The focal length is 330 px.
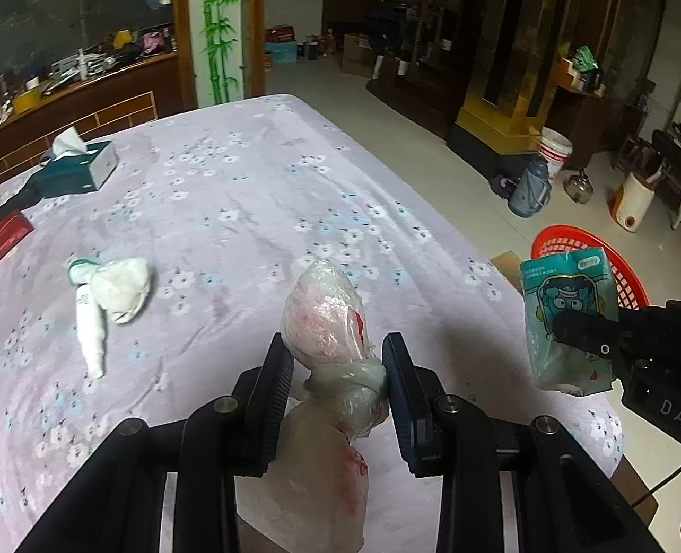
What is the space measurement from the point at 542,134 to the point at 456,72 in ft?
3.677

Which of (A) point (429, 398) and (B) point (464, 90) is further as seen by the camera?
(B) point (464, 90)

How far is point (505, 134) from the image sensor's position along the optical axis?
1.688m

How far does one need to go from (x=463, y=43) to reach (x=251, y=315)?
3407 millimetres

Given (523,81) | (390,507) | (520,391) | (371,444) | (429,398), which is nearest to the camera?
(429,398)

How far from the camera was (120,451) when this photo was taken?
0.056 m

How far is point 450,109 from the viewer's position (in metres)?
2.216

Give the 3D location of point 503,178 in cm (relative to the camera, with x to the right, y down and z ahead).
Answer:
(104.6, -61.1, 183.3)

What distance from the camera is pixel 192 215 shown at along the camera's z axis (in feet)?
1.242

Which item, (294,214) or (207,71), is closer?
(294,214)

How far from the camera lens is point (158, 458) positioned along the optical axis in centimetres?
6.4

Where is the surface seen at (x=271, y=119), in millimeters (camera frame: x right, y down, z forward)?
(-134, -305, 574)

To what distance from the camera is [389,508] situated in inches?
7.42

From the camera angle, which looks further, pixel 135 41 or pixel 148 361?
pixel 135 41

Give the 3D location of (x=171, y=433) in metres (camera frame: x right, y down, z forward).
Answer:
(-0.043, 0.041, 0.069)

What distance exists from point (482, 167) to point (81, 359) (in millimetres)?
2227

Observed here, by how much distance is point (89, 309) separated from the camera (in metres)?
0.246

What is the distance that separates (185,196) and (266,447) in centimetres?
41.5

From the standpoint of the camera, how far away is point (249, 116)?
0.588 m

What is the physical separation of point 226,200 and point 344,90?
299.4 cm

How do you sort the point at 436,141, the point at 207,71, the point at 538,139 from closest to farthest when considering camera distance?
the point at 207,71 → the point at 538,139 → the point at 436,141

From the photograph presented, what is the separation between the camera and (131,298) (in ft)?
0.845

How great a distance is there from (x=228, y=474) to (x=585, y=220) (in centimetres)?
247.2
